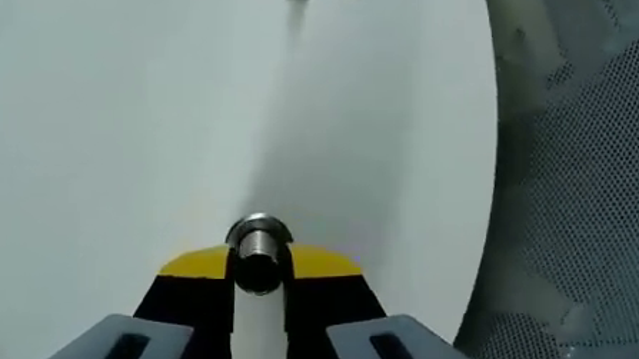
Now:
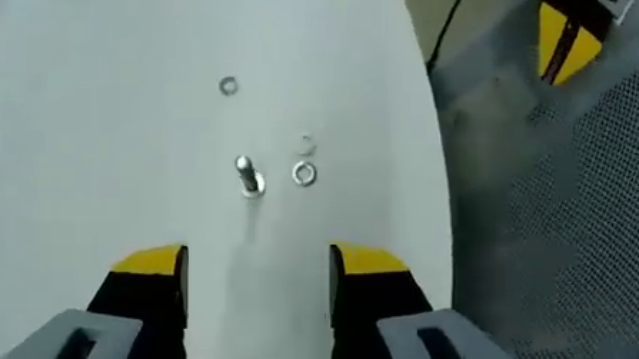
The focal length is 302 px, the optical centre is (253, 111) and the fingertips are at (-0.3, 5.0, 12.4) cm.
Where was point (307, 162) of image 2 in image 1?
out of view
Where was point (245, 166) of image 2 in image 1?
out of view
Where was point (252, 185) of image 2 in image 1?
out of view
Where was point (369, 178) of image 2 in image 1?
[414, 2]
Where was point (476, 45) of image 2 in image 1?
out of view
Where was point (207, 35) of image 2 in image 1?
out of view
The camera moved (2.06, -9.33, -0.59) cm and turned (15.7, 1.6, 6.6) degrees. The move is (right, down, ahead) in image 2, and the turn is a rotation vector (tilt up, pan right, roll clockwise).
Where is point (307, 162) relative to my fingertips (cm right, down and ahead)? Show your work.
In image 1: out of view, so can't triangulate
Depth ≈ 23.6 cm
Right of the camera = (x − centre x) × depth ÷ focal length = (307 − 253) × 23.6 ÷ 302 = 4.2 cm
Down from the camera = (y − centre y) × depth ÷ focal length = (162 − 111) × 23.6 ÷ 302 = 4.0 cm
From the fingertips = (right, down, depth) − fingertips = (4.2, 4.0, 23.6) − (-0.3, 5.0, 12.4) = (4.5, -1.0, 11.2) cm
Between the fingers? no
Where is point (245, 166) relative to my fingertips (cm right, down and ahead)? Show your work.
In image 1: out of view, so can't triangulate
Depth ≈ 18.1 cm
Right of the camera = (x − centre x) × depth ÷ focal length = (245 − 253) × 18.1 ÷ 302 = -0.5 cm
Down from the camera = (y − centre y) × depth ÷ focal length = (166 − 111) × 18.1 ÷ 302 = 3.3 cm
From the fingertips = (right, down, depth) − fingertips = (-0.5, 3.3, 18.1) − (-0.3, 5.0, 12.4) = (-0.2, -1.7, 5.7) cm
Between the fingers? no
